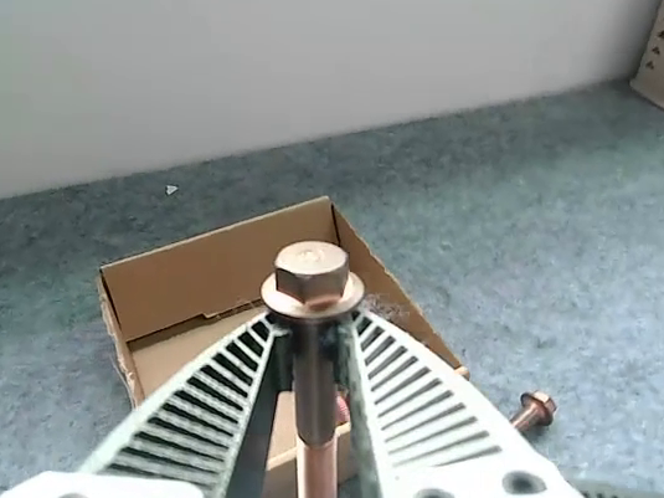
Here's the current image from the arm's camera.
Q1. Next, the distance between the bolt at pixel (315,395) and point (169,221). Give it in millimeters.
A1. 338

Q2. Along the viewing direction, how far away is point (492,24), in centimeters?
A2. 51.2

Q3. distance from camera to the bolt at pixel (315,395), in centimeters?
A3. 12.5

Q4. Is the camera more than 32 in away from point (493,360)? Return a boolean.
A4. False

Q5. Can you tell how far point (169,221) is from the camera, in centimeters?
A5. 43.5

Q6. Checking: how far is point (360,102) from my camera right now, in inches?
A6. 20.4

